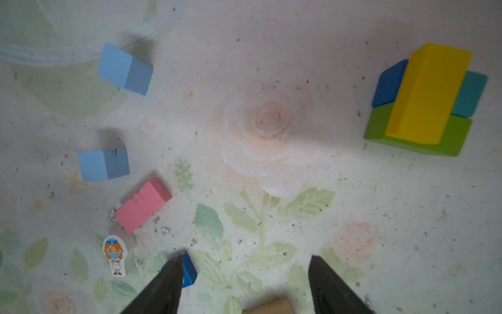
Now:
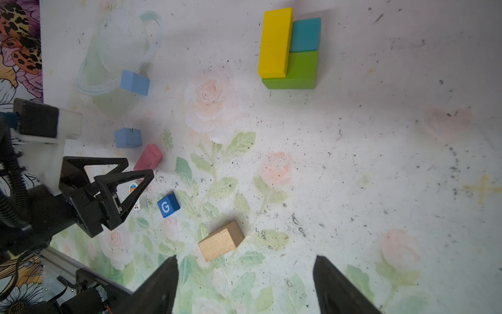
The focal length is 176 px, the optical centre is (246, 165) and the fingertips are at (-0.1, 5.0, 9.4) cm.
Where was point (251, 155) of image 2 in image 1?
[323, 219]
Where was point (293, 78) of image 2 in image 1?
[430, 148]
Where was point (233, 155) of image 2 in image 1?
[296, 216]
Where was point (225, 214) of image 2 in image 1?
[271, 289]
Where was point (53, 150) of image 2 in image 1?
out of view
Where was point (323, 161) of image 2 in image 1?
[417, 241]
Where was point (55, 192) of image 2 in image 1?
out of view
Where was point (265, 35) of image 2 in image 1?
[423, 81]
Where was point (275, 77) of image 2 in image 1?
[414, 141]
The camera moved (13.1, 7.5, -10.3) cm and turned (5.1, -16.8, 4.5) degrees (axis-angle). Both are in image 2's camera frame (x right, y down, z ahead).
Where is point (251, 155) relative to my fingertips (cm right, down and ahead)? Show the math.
In image 1: (323, 219)
Lens distortion: small
With the camera's turn undone = (323, 219) rotated by (-5.1, 16.8, -4.5) degrees = (407, 240)
Disparity in x = 407 - 251 = 156 px
Pixels from centre = 407 - 246 = 161 px
Depth = (focal length * move right - pixels from centre * move ahead) / disparity = (176 * 13.1 - 161 * (-10.3)) / 156 = (2305.6 - (-1658.3)) / 156 = 3963.9 / 156 = 25.4 cm
Right of the camera = (x - centre x) * depth / focal length = (251 - 246) * 25.4 / 176 = 0.7 cm
Down from the camera = (y - centre y) * depth / focal length = (155 - 165) * 25.4 / 176 = -1.4 cm
Offset = (right, down, depth) - fingertips = (0.7, -1.4, 25.4) - (-0.1, 5.0, 9.4) = (0.8, -6.4, 16.0) cm
If I closed now, would that point be between the fingertips? no
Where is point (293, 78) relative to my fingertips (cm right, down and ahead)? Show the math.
In image 1: (430, 148)
Lens distortion: small
With the camera's turn undone = (430, 148) rotated by (-5.1, 16.8, -4.5) degrees = (586, 135)
Disparity in x = 586 - 293 = 293 px
Pixels from centre = 586 - 246 = 340 px
Depth = (focal length * move right - pixels from centre * move ahead) / disparity = (176 * 13.1 - 340 * (-10.3)) / 293 = (2305.6 - (-3502)) / 293 = 5807.6 / 293 = 19.8 cm
Right of the camera ≈ 5.3 cm
Down from the camera ≈ -9.2 cm
Offset = (right, down, depth) - fingertips = (5.3, -9.2, 19.8) - (-0.1, 5.0, 9.4) = (5.4, -14.2, 10.4) cm
If I closed now, would that point be between the fingertips? no
